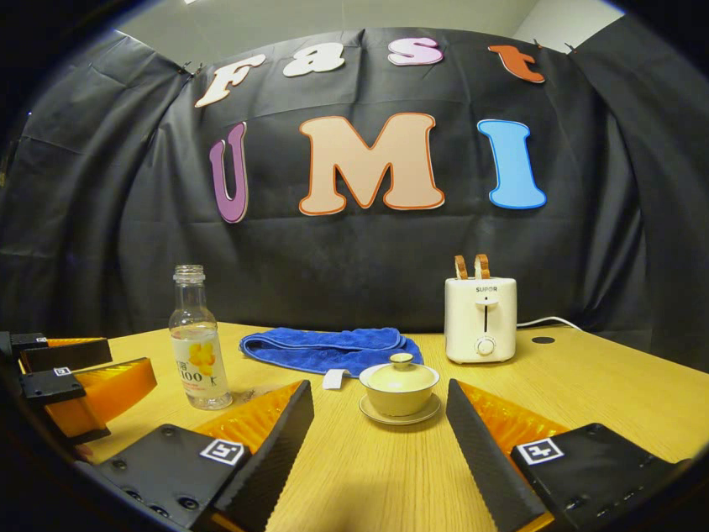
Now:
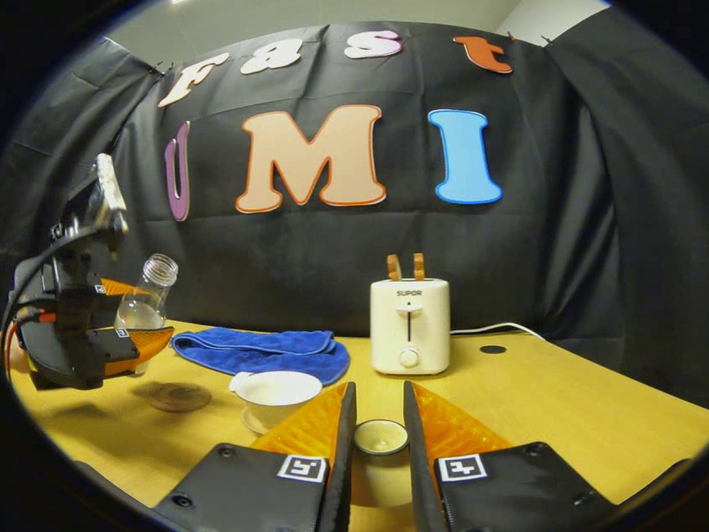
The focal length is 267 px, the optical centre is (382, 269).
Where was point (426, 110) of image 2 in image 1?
[475, 119]
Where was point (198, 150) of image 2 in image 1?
[250, 152]
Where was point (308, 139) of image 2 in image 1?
[368, 145]
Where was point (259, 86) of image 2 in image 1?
[306, 90]
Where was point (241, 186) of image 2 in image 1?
[303, 189]
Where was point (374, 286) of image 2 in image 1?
[448, 283]
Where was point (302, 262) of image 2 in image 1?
[366, 263]
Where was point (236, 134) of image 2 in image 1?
[291, 138]
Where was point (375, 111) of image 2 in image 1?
[430, 119]
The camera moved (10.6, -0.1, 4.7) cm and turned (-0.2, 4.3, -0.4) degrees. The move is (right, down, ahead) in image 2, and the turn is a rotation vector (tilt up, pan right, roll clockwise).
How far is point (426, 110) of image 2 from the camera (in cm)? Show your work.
In image 1: (475, 119)
Lens distortion: too large to triangulate
Depth ≈ 62.0 cm
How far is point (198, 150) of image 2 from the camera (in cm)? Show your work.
In image 1: (250, 152)
Lens distortion: too large to triangulate
Depth ≈ 59.4 cm
